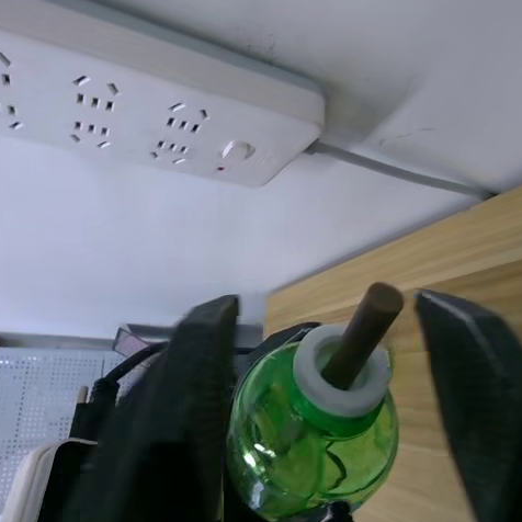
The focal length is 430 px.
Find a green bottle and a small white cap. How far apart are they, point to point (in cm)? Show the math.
Green bottle: at (310, 443), depth ~ 9.0 cm
Small white cap: at (352, 403), depth ~ 8.4 cm
Difference in the image plane ~ 1.3 cm
Depth difference = 9.0 - 8.4 = 0.6 cm
Straight-line distance = sqrt(difference in the image plane**2 + depth difference**2) = sqrt(1.3**2 + 0.6**2) = 1.4 cm
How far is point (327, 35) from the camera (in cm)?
19.5
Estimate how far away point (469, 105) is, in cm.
24.4
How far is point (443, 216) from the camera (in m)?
0.411
